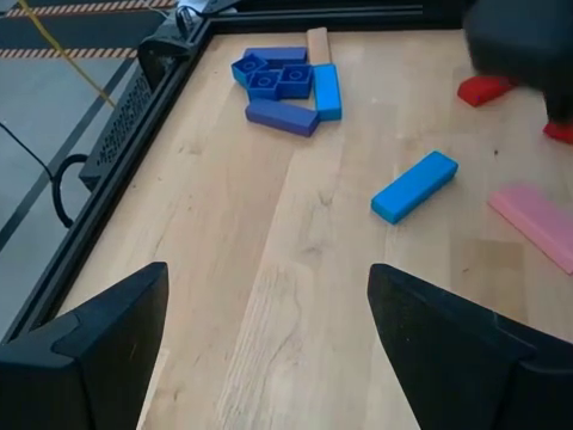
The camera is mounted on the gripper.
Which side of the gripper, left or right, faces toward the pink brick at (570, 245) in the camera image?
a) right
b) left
a
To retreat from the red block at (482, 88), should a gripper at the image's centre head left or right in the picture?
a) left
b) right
a
